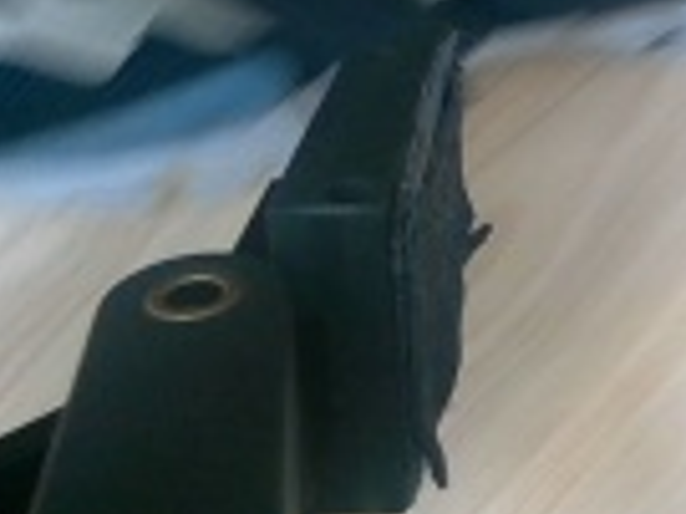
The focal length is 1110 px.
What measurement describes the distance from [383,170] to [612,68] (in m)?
0.13

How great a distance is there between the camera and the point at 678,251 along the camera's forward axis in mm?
205

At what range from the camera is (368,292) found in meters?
0.08

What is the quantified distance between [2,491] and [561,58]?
150 mm

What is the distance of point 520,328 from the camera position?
0.21 metres

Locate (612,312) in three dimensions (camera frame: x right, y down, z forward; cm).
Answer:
(5.2, 1.1, 20.8)

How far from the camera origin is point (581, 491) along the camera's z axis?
0.21 meters

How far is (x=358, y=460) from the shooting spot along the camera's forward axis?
8.8cm

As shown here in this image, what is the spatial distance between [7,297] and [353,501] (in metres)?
0.15

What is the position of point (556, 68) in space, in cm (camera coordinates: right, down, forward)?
(4.1, -3.6, 20.5)

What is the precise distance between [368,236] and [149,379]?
0.02m

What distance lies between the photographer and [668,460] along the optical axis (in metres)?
0.21

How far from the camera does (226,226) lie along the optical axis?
0.22m

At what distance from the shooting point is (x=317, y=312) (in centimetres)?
8.4

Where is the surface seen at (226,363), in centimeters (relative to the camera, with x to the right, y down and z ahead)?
(-0.7, 0.7, 7.5)

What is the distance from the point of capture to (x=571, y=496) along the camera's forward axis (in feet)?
0.70
